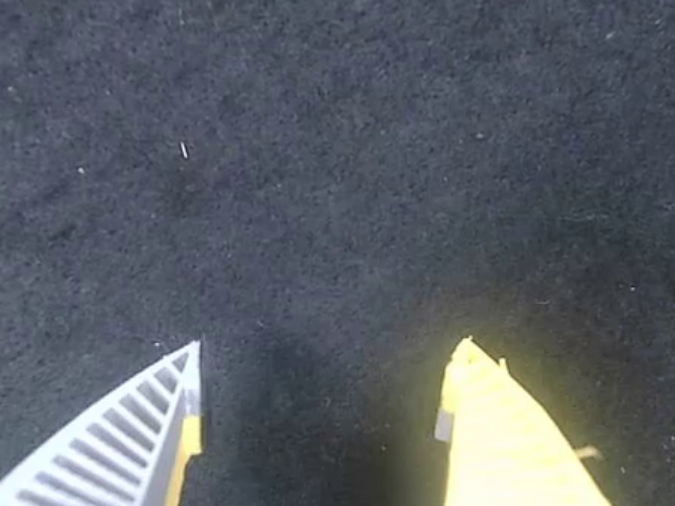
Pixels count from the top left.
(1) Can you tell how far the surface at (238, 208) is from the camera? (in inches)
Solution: 5.7 inches
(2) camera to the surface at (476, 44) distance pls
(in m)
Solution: 0.153 metres
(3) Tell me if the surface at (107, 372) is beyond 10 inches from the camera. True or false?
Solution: false
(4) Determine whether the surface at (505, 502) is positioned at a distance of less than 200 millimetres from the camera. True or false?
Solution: true
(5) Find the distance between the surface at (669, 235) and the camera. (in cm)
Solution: 16.4 centimetres
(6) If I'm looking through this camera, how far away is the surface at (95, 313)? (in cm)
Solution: 14.1 centimetres
